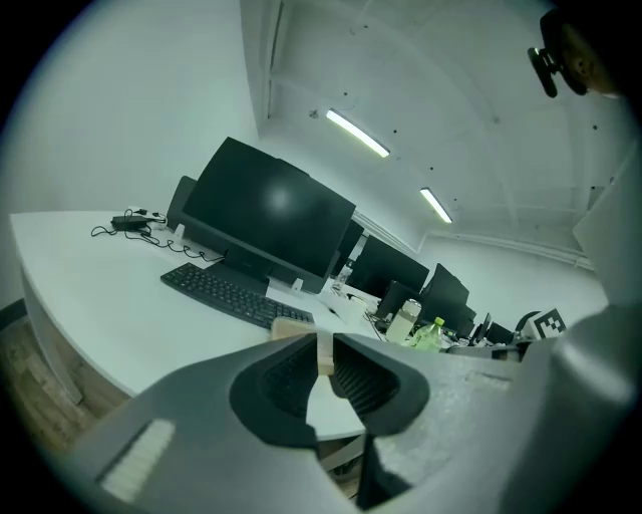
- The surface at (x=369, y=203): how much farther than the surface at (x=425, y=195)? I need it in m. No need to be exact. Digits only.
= 0.9
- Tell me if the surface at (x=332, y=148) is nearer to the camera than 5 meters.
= yes
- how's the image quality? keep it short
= Fisheye distortion, dark corners, greenish tint, a bit soft
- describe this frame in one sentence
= A fisheye view past a gripper's jaws shows a white office desk with a black monitor, keyboard and cables, with more monitors and bottles further along under ceiling lights.
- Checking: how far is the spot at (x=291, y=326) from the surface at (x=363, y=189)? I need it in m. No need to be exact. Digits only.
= 3.4
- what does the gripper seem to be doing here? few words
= Gripping a small tan object at a desk
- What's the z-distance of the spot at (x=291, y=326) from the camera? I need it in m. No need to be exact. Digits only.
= 0.3
